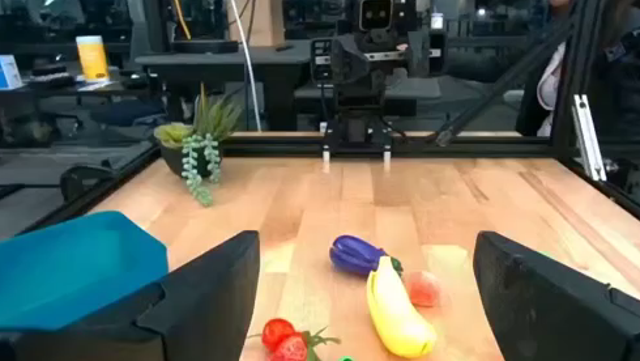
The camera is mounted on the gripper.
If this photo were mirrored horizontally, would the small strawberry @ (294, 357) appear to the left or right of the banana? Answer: Right.
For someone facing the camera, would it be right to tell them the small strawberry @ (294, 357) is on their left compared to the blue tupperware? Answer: Yes.
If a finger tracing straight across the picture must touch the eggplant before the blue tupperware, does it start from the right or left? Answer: Right.
